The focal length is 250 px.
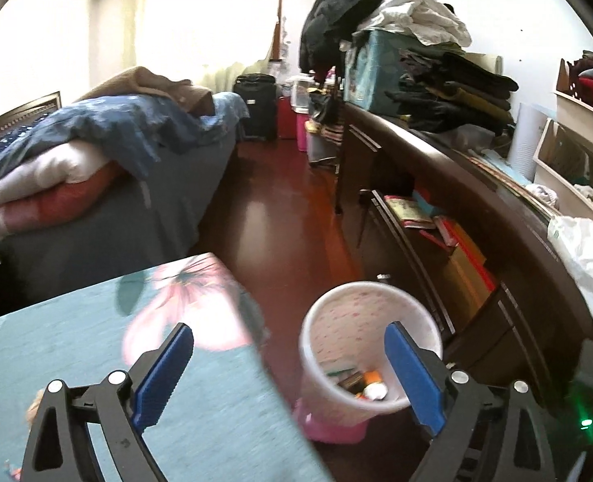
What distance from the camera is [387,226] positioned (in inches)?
28.86

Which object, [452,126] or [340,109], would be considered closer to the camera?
[452,126]

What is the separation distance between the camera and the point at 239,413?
0.557ft

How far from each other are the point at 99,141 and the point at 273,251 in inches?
35.39

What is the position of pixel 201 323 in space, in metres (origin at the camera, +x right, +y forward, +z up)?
(-0.101, 0.241, -0.087)

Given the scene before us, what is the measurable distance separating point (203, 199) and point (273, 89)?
185.4 centimetres

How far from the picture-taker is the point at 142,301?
0.831 ft

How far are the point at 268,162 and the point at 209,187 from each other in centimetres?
103.6

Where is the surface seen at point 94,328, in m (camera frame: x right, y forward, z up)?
(-0.238, 0.210, -0.100)

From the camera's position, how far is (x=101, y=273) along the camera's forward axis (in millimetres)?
442

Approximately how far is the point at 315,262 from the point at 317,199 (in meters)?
0.59

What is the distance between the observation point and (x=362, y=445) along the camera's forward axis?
0.49 metres

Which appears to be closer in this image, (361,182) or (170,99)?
(170,99)

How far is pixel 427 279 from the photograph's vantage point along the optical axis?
0.53 metres

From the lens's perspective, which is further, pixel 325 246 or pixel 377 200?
pixel 325 246

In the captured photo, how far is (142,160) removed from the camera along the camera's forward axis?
405 mm

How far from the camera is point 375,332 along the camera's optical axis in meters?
0.46

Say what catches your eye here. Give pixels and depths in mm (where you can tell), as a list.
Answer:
- white plastic bag (585, 260)
- teal flowered cloth (87, 354): 182 mm
- dark wooden cabinet (475, 236): 359 mm
